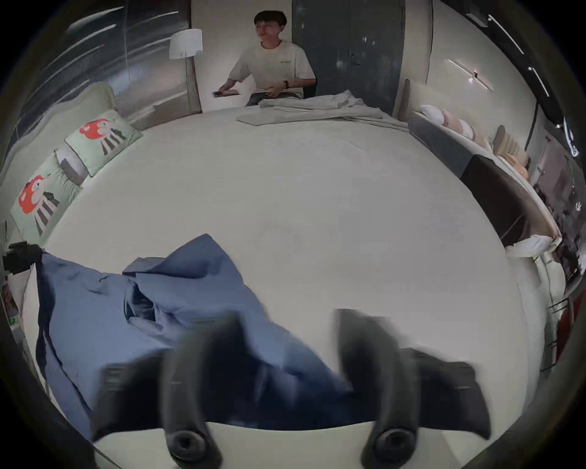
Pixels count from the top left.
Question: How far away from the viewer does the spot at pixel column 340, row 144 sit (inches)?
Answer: Approximately 14.0 in.

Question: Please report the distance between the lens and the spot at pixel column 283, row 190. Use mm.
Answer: The spot at pixel column 283, row 190 sits about 237 mm away.

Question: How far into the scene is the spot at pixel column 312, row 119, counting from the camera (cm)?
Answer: The spot at pixel column 312, row 119 sits about 49.2 cm away.

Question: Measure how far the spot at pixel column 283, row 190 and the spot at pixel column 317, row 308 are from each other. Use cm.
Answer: Just about 16.3 cm.

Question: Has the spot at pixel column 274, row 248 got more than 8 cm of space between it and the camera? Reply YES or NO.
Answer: YES

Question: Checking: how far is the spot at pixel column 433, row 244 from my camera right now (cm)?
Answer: The camera is 18.1 cm from the spot at pixel column 433, row 244.

